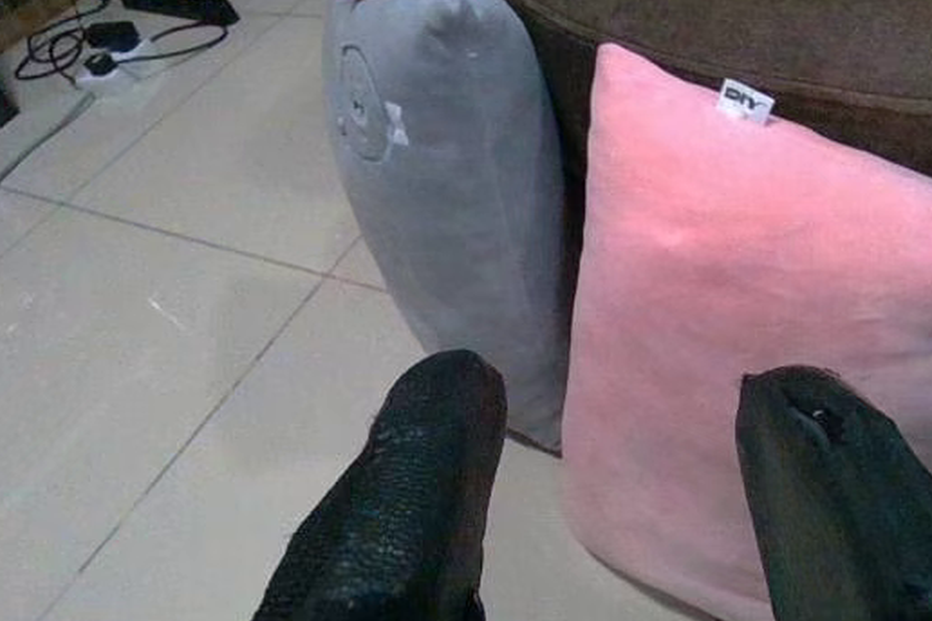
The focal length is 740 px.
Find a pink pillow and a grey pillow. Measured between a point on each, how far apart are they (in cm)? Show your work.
Pink pillow: at (752, 248), depth ~ 34.7 cm
Grey pillow: at (441, 129), depth ~ 45.4 cm
Difference across the image ~ 18.6 cm
Depth difference = 45.4 - 34.7 = 10.7 cm
Total distance = sqrt(difference across the image**2 + depth difference**2) = sqrt(18.6**2 + 10.7**2) = 21.5 cm
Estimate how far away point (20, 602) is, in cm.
73.1
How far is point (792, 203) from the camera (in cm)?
34.0
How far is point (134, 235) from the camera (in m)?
1.06
